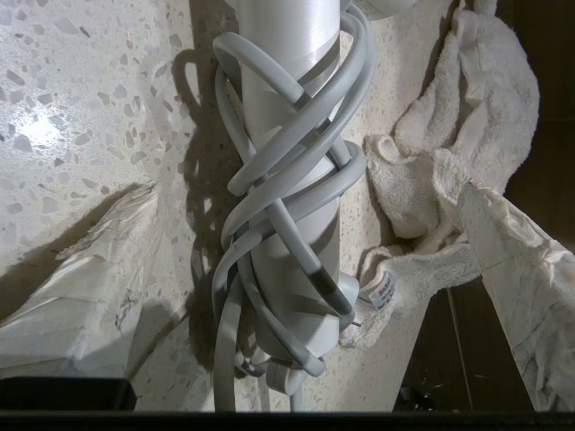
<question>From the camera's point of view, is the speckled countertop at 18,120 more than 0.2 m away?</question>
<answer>no</answer>
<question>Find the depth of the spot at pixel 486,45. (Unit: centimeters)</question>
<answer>34.1 cm</answer>
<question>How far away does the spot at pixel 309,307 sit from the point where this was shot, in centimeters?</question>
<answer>13.8 cm</answer>
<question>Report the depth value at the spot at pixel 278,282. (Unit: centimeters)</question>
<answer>13.5 cm</answer>
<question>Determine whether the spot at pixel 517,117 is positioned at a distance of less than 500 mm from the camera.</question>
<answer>yes</answer>
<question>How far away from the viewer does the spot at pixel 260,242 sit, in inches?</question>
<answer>5.1 in</answer>
